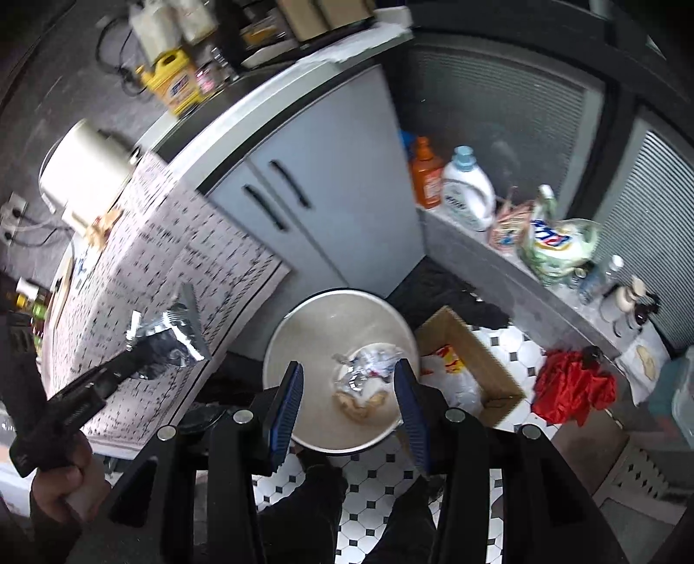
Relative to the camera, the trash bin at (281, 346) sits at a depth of 16.8 in.
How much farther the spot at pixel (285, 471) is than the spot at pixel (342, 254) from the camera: 11.4 in.
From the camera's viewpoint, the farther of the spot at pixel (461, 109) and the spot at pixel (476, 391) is the spot at pixel (476, 391).
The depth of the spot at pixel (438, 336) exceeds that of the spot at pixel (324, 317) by 10.8 in.
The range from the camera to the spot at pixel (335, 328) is 19.2 in.
